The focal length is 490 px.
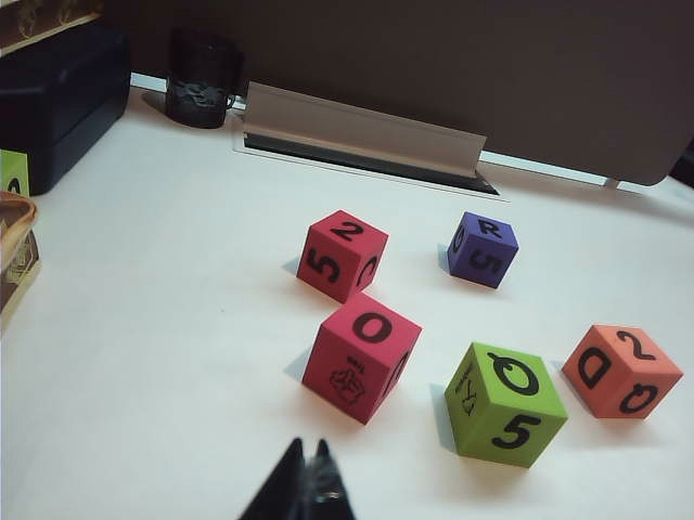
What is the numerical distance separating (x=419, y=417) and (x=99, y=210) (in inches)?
12.17

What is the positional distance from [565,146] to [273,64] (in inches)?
20.29

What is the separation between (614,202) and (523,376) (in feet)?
2.236

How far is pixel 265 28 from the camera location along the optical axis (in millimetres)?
656

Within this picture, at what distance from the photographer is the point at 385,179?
2.157ft

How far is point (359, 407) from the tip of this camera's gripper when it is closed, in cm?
21.5

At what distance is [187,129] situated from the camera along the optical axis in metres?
0.608

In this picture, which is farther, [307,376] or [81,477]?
[307,376]

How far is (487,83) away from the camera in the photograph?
0.762 meters

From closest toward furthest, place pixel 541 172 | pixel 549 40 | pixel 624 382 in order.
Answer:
pixel 624 382
pixel 549 40
pixel 541 172

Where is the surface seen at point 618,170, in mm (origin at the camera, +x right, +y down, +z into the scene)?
(486, -168, 917)

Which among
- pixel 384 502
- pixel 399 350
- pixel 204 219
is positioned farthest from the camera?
pixel 204 219

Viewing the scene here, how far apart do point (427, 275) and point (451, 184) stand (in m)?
0.272

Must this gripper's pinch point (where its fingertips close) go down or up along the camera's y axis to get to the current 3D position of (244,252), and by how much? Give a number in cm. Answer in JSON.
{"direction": "up", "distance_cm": 4.5}

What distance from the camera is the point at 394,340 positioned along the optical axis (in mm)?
302

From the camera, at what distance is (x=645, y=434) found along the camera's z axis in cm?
37.6

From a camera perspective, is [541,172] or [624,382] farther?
[541,172]

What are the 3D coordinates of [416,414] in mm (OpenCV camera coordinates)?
(40, 102, 327)

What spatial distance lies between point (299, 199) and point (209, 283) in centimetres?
18.8

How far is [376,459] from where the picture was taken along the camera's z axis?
289 mm

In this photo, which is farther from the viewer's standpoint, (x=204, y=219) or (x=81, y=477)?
(x=204, y=219)

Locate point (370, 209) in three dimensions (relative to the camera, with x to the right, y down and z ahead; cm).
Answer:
(1.6, -6.0, 56.7)

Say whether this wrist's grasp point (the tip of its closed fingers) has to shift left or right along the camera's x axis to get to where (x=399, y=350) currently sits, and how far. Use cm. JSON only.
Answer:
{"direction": "right", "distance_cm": 3.5}

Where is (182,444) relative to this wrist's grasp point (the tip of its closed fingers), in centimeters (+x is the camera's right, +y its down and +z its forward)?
(-8.3, 6.0, 16.8)

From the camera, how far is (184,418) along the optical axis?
0.276 m

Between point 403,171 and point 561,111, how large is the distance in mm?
317

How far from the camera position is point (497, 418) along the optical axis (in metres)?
0.290
